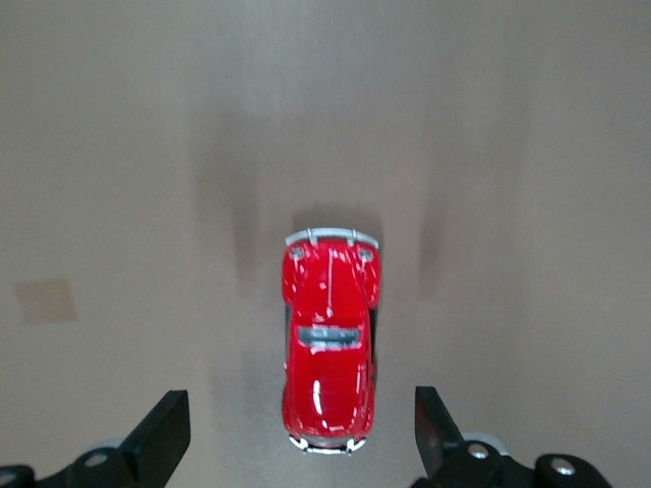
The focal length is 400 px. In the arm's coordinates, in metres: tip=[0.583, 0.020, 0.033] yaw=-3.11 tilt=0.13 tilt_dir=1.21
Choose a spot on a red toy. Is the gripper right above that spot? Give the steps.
Red toy: at (331, 264)
Spot straight below the gripper: (306, 385)
Error right in the image ≈ 0.012 m
Error up in the image ≈ 0.053 m
Image right, in the arm's axes = (cos(yaw), sin(yaw)) = (cos(-3.11), sin(-3.11)) = (-1.000, -0.032)
Image up, in the arm's axes = (-sin(yaw), cos(yaw)) = (0.032, -1.000)
Move = error right × image right + error up × image up = 0.012 × (-1.000, -0.032) + 0.053 × (0.032, -1.000) = (-0.010, -0.053) m
Target = tip + move = (0.583, 0.020) + (-0.010, -0.053) = (0.573, -0.033) m
Length of the move = √((-0.010)² + (-0.053)²) = 0.054 m
Lined up (within 0.02 m)? 0.054 ≥ 0.02, so no
